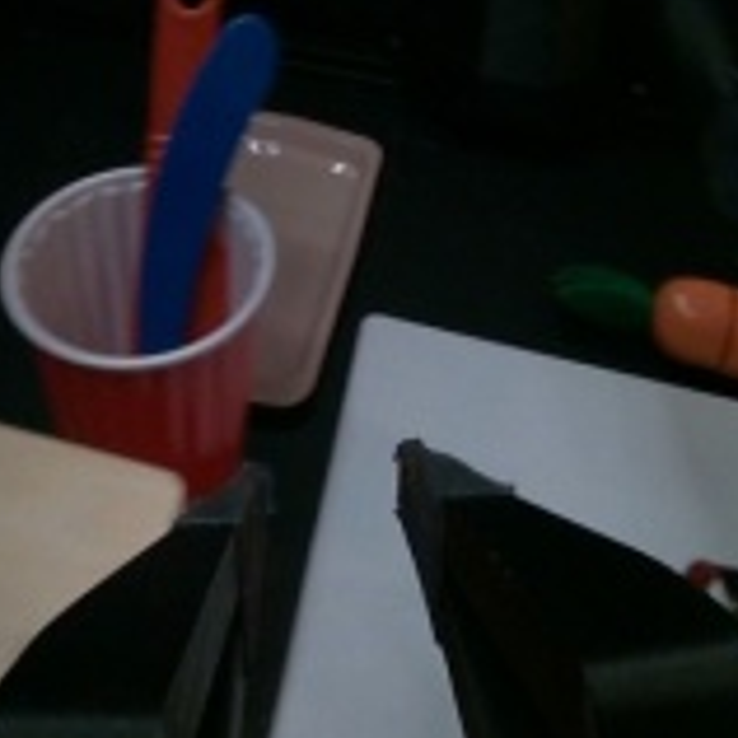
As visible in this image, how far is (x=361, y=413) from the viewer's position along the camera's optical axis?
0.377 meters

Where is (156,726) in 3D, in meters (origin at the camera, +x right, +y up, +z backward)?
(-0.021, -0.026, -0.070)

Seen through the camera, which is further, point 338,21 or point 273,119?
point 338,21

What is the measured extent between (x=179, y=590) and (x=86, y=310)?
23.8 cm

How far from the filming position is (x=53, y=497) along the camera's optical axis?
0.200 m

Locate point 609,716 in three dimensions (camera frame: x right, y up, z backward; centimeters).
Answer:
(2.4, -2.6, -7.3)

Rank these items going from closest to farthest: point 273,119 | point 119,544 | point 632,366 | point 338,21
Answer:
point 119,544, point 632,366, point 273,119, point 338,21

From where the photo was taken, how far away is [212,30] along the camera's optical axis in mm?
292

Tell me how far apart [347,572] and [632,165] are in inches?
13.89

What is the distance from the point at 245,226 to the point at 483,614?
0.212m

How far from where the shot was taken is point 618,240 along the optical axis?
491mm

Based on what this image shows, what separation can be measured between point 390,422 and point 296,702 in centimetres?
12.5

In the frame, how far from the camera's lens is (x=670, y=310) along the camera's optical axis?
40.7 centimetres

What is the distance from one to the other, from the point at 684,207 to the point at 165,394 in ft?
1.337

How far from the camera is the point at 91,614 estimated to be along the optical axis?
87 millimetres

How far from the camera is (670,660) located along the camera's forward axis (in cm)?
7.6

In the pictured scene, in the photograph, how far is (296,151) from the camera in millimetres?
520

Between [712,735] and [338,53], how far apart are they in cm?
57.7

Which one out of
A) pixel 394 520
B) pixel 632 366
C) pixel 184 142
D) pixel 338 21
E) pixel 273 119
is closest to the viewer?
pixel 184 142

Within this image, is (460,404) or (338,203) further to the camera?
(338,203)

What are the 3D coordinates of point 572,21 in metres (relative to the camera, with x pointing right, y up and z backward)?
(0.149, 0.192, -0.546)

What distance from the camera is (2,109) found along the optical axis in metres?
0.537

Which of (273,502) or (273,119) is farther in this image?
(273,119)
